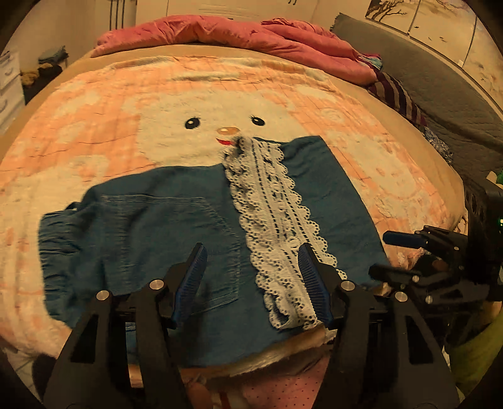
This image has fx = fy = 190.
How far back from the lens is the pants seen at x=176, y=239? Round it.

6 inches

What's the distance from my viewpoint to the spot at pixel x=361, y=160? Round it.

13 inches

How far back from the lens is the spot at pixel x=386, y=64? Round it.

39 inches

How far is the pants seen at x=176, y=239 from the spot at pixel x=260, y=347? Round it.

4 inches

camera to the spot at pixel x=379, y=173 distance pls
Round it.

12 inches

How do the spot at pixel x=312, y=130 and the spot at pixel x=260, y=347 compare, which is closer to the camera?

the spot at pixel x=260, y=347

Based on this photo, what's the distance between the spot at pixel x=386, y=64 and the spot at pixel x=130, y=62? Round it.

68 inches

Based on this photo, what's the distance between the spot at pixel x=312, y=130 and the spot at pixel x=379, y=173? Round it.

6 inches

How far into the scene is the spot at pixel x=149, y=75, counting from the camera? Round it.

14 inches

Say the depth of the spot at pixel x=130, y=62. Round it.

16 inches

